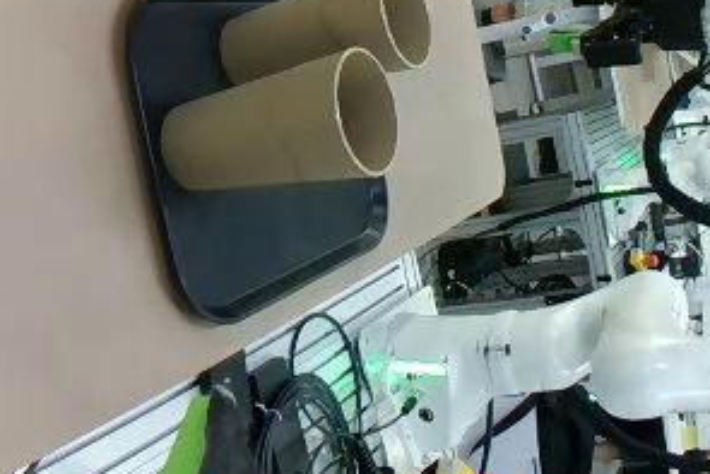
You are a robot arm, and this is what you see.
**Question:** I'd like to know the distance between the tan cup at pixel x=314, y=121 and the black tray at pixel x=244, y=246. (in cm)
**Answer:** 18.2 cm

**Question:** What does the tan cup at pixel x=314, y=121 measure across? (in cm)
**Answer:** 7.3 cm

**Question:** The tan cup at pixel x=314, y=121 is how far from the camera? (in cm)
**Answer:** 54.9 cm

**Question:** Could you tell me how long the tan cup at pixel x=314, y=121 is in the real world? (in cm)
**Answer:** 17.1 cm

